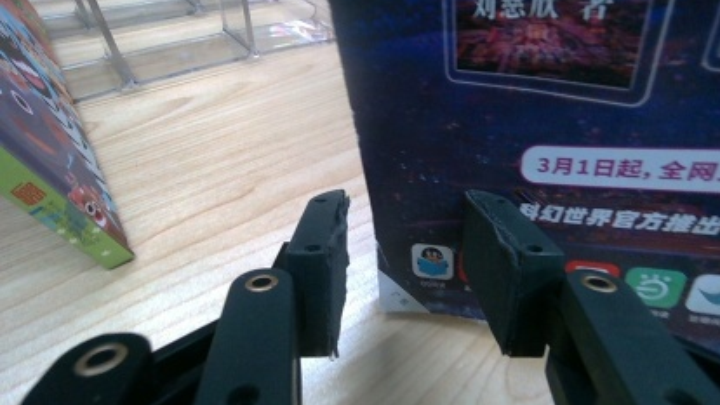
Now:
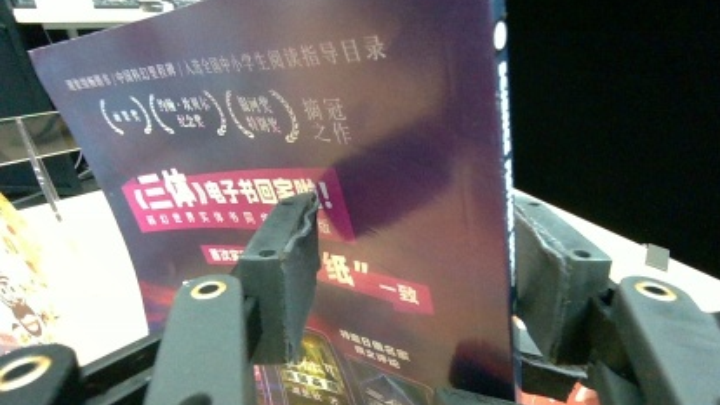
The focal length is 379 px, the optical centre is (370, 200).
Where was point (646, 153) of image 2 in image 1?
out of view
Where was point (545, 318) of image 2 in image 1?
on the gripper
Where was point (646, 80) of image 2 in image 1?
out of view
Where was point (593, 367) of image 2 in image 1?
on the gripper
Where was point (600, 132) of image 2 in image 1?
out of view
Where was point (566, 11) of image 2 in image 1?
out of view
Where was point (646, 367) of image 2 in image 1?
on the gripper
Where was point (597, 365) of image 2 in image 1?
on the gripper
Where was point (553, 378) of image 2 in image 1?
moved
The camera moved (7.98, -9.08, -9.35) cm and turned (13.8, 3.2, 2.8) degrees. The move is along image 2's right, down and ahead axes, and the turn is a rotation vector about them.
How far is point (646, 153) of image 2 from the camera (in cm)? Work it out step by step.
Same point in image 1: out of view, so can't triangulate
Estimated depth ≈ 85.5 cm
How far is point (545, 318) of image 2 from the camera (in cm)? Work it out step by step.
Same point in image 1: it moves with the camera, so can't triangulate
Estimated depth ≈ 7.8 cm
